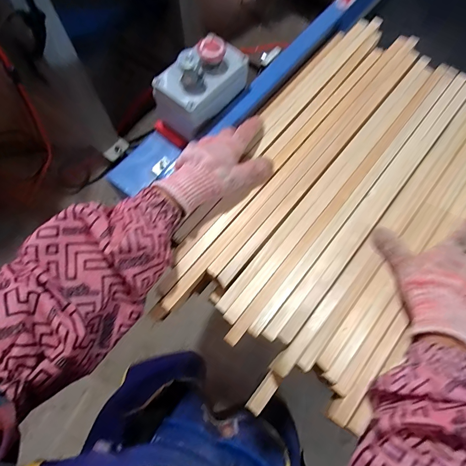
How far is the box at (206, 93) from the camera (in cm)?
46.7
